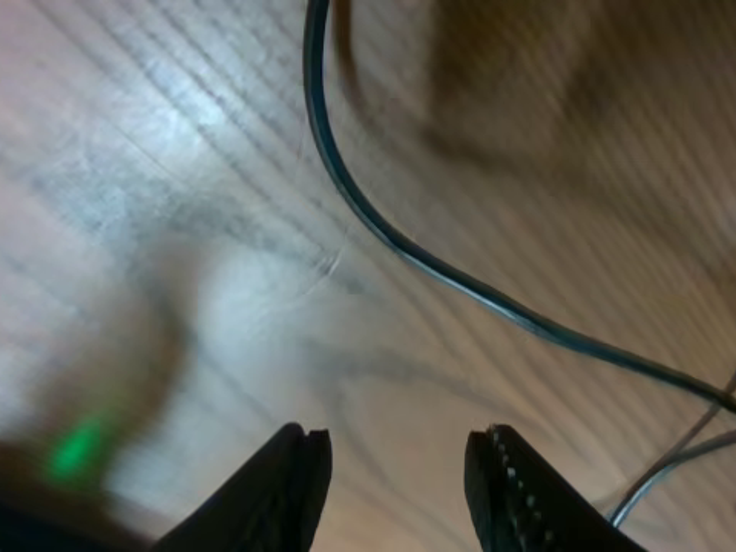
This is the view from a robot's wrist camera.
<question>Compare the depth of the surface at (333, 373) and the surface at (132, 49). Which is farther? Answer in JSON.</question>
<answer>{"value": "surface at (333, 373)"}</answer>
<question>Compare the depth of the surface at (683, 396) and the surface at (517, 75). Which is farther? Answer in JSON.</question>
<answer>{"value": "surface at (683, 396)"}</answer>
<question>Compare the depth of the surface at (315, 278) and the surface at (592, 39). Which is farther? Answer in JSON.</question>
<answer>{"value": "surface at (315, 278)"}</answer>
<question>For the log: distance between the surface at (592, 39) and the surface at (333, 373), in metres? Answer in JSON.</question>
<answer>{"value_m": 0.135}</answer>
